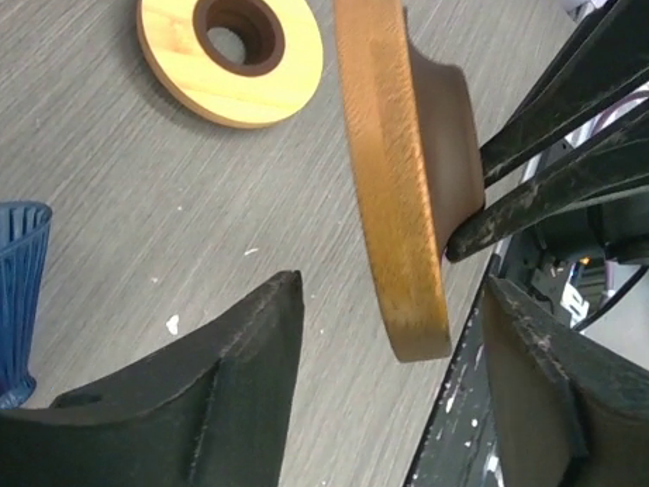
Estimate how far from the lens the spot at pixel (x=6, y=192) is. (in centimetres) I'd estimate 32.8 centimetres.
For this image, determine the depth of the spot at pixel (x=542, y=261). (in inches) About 20.7 inches.
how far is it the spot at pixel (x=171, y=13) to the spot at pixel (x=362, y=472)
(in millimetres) Just about 310 millimetres.
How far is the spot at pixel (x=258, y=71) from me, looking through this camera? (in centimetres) The spot at pixel (x=258, y=71) sits about 38.7 centimetres away.
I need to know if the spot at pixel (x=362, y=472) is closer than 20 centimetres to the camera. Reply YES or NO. NO
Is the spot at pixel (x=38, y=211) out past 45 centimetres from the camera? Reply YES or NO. NO
